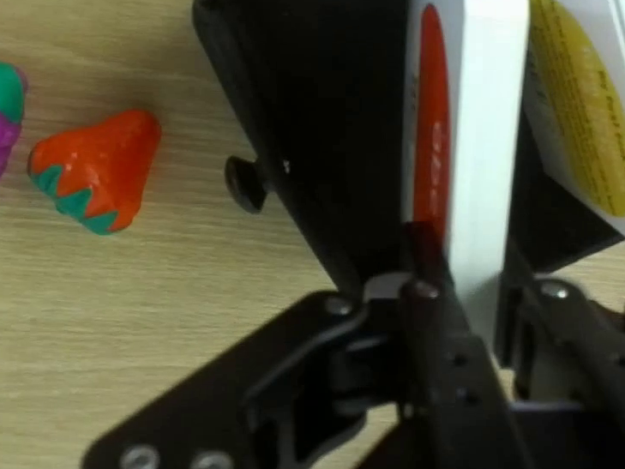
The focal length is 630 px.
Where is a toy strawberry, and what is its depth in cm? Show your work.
Pixel: (97, 171)
Endpoints: (47, 195), (153, 160)
Apparent size = sqrt((153 - 47)^2 + (195 - 160)^2) = 112 px
Actual size: about 4.2 cm
Distance from the camera = focal length * actual size / apparent size = 630 * 4.2 / 112 = 23.6 cm
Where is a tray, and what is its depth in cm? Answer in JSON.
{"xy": [334, 84], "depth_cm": 26.3}
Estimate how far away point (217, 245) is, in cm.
29.0
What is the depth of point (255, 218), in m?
0.286
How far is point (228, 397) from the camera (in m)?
0.095
